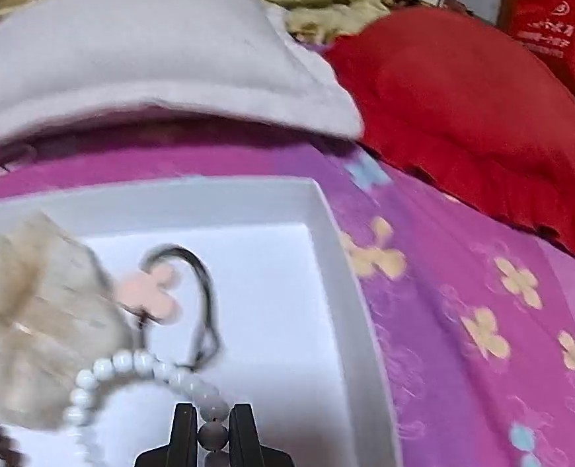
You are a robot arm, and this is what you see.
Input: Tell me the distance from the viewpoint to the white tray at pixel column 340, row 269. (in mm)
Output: 207 mm
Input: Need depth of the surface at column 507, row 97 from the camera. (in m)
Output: 0.308 m
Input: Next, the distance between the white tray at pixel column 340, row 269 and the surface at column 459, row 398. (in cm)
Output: 9.1 cm
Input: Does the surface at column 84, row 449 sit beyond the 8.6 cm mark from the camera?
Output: yep
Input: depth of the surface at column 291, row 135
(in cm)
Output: 32.5 cm
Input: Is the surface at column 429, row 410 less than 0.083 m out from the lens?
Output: nope
